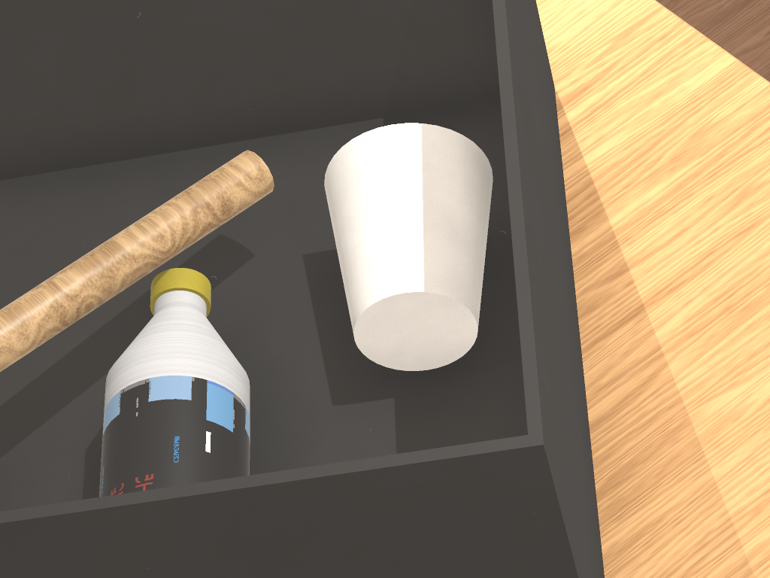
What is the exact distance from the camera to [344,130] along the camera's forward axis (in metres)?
1.35

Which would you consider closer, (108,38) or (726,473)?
(726,473)

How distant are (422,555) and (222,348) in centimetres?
25.5

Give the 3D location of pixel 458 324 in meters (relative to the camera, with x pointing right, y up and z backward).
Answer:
(0.035, -0.017, -1.196)

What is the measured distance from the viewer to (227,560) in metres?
0.97

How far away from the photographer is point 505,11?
3.522ft

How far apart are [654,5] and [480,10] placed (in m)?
0.12

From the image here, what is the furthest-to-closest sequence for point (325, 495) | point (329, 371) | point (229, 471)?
1. point (329, 371)
2. point (229, 471)
3. point (325, 495)

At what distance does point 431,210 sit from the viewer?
1.20 m

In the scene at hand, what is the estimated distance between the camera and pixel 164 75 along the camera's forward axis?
52.21 inches

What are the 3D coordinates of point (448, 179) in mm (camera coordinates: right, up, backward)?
(31, 53, -1218)

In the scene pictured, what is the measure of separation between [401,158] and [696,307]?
162mm

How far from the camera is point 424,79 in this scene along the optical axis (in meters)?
1.33

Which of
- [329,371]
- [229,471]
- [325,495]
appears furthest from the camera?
[329,371]

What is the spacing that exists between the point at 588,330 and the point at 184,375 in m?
0.20

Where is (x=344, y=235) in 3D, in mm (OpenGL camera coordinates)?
(-20, 26, -1221)

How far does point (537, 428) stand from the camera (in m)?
0.93

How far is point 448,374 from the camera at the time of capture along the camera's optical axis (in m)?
1.23

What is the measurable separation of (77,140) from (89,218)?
4.4 cm

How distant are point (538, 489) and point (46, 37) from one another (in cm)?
47.3

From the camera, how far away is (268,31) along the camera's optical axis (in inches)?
51.35
